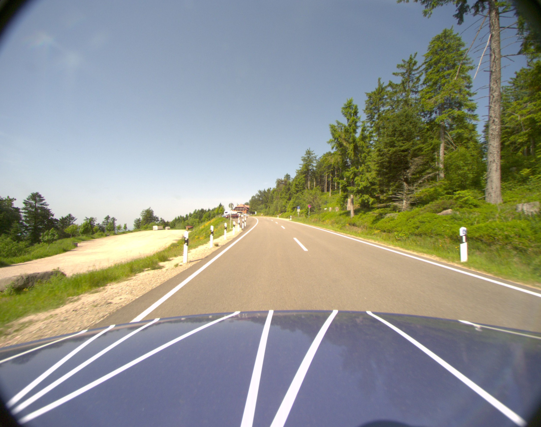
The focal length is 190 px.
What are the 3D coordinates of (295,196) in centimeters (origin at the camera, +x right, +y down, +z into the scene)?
(938, -763, 7546)

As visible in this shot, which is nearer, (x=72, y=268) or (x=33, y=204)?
(x=72, y=268)

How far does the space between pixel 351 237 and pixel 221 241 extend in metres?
8.83

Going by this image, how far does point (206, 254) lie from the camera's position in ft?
27.8

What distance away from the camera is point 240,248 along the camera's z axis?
9.20 metres

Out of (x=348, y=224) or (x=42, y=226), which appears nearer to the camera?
(x=348, y=224)

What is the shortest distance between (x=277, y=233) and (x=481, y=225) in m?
11.4

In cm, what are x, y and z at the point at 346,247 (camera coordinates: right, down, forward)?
(371, 159, 943)

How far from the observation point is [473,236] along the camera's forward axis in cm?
708

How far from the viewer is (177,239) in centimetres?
5842

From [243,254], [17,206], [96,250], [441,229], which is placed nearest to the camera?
[243,254]

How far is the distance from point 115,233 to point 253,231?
8426cm

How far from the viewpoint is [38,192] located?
77.9 metres

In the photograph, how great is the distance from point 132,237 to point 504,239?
7780 centimetres

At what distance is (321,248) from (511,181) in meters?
14.2

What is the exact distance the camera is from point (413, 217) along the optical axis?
10.8 m

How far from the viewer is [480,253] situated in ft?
21.8

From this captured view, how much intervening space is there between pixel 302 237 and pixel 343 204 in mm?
16241

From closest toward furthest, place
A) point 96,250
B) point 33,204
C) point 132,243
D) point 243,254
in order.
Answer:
point 243,254
point 96,250
point 132,243
point 33,204

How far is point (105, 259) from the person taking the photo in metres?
27.1

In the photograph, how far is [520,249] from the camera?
5767 millimetres

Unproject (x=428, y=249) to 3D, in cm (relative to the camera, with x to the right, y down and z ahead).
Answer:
(703, 152, 853)

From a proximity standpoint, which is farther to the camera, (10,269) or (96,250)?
(96,250)
